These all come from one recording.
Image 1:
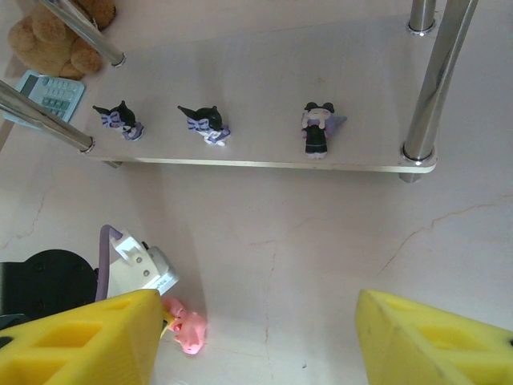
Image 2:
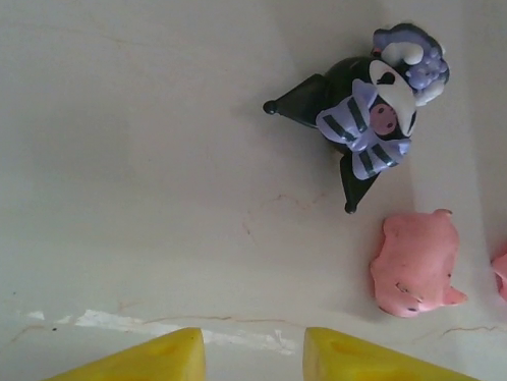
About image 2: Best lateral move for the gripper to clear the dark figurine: left.
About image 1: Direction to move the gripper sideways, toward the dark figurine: left.
